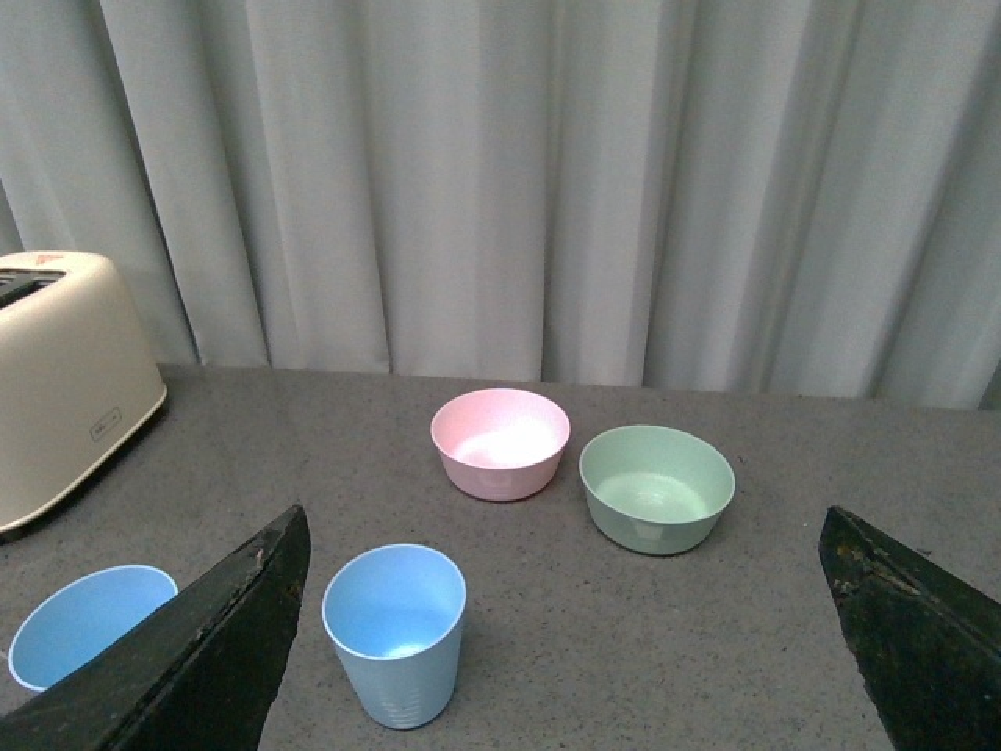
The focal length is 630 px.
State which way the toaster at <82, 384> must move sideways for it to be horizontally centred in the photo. Right
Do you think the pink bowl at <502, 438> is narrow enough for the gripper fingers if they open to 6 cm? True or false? False
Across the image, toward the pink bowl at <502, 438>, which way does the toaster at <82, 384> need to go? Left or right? Right
